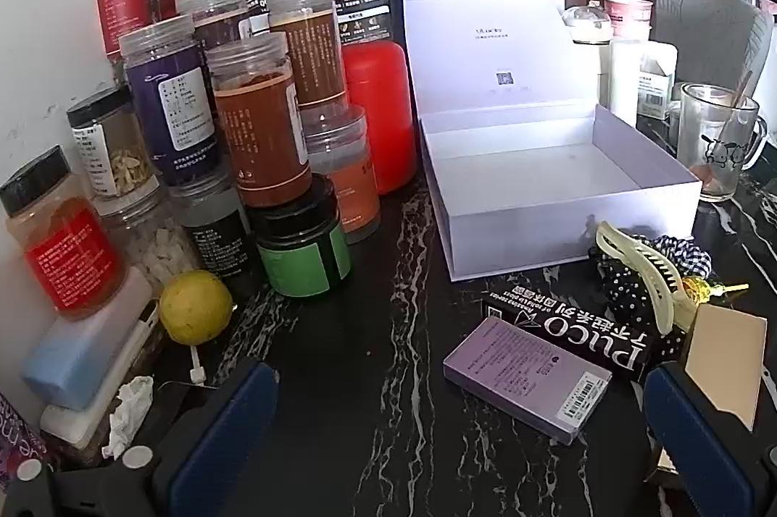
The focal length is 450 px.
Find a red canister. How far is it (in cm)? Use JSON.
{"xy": [375, 67], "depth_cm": 40.2}
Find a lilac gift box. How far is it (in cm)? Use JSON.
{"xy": [523, 158], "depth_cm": 51.5}
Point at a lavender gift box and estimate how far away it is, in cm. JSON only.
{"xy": [548, 387], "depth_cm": 23.6}
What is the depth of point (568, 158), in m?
0.511
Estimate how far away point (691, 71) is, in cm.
84.6
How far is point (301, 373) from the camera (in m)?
0.274
